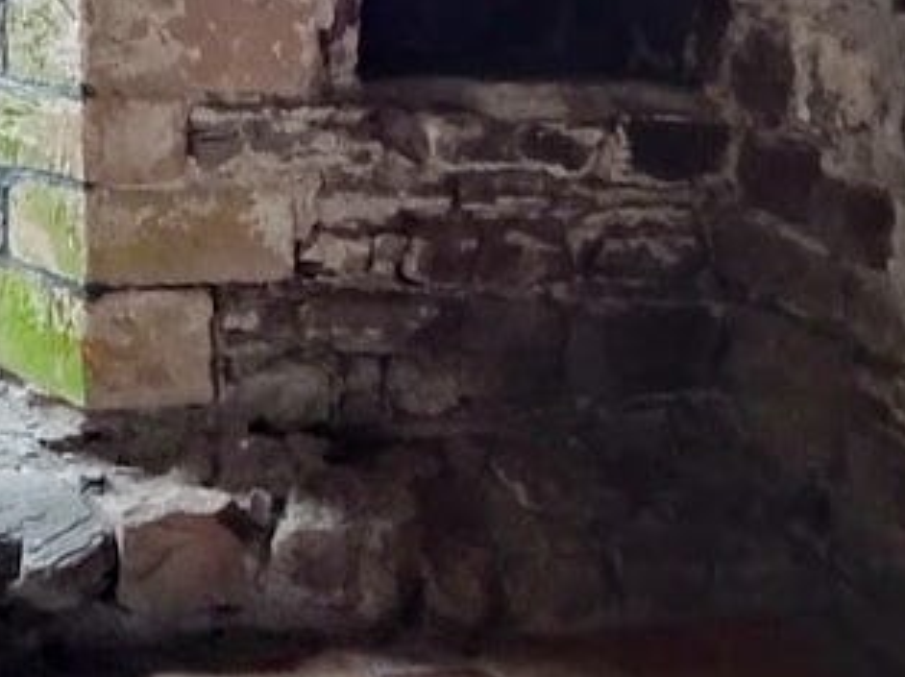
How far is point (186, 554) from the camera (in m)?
2.96
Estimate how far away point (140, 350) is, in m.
3.24
